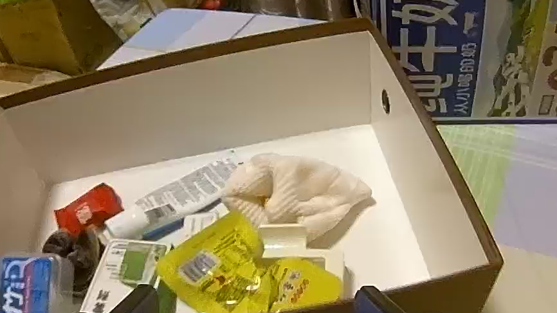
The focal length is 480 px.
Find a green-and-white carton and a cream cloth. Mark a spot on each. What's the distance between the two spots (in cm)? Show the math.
Green-and-white carton: pixel (123, 272), depth ≈ 34.4 cm
Cream cloth: pixel (300, 192), depth ≈ 34.9 cm
Gap in the image plane ≈ 14.4 cm
Depth gap = 34.9 - 34.4 = 0.5 cm
Straight-line distance = sqrt(gap in the image plane^2 + depth gap^2) = sqrt(14.4^2 + 0.5^2) = 14.4 cm
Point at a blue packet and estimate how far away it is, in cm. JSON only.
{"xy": [24, 293], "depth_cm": 31.7}
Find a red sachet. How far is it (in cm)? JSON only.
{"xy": [84, 210], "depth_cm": 40.3}
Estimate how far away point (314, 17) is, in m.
1.600
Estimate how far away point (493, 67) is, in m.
0.383
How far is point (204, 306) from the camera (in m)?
0.302
